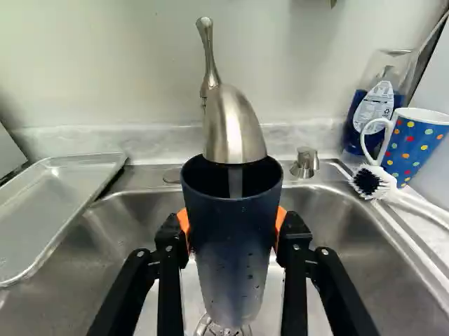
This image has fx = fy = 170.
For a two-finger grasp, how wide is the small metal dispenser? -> 0.049m
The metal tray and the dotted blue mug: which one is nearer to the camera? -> The dotted blue mug
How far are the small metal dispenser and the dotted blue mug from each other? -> 0.181m
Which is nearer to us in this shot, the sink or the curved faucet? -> The curved faucet
